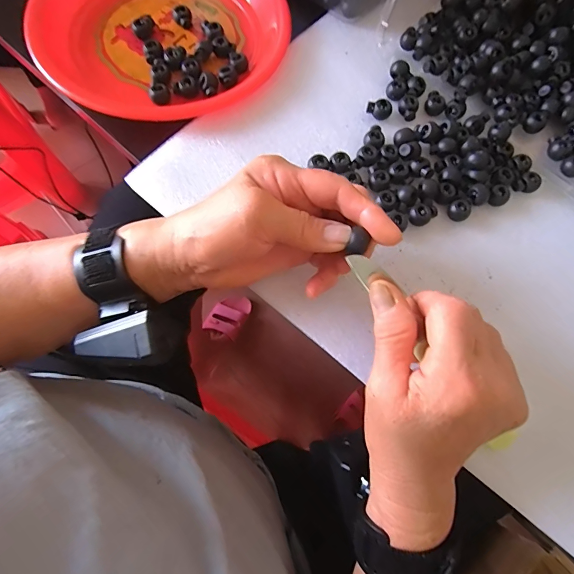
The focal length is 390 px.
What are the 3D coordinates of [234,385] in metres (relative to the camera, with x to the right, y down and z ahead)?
(-0.143, 0.269, 1.056)

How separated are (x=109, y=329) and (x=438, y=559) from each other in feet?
0.81

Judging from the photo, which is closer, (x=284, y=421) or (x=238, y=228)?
(x=238, y=228)

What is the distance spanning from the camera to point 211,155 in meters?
0.33

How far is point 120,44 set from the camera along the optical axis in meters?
0.37

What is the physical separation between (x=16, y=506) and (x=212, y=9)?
43.6cm

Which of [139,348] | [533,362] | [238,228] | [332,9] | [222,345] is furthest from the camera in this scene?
[222,345]

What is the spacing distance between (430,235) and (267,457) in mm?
345

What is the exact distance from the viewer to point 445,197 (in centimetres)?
31.9

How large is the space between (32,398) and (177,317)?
0.30 metres

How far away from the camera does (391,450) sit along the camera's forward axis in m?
0.22

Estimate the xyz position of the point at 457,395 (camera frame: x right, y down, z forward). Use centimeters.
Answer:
(8.4, 5.4, 19.1)

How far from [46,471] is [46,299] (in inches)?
4.43

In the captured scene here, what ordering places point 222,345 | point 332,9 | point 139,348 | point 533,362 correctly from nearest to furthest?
1. point 139,348
2. point 533,362
3. point 332,9
4. point 222,345

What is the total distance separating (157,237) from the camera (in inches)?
9.86

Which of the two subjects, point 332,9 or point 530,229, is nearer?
point 530,229

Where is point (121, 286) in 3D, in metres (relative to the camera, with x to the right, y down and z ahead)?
(-0.110, 0.000, 0.257)

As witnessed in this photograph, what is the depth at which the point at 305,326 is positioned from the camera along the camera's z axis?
0.931 ft

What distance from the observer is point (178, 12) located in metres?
0.37

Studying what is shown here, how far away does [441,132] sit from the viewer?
33.5cm

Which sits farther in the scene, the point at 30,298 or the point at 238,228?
the point at 30,298

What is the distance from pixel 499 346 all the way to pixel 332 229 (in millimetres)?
126

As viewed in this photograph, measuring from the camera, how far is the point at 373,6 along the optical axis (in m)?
0.38
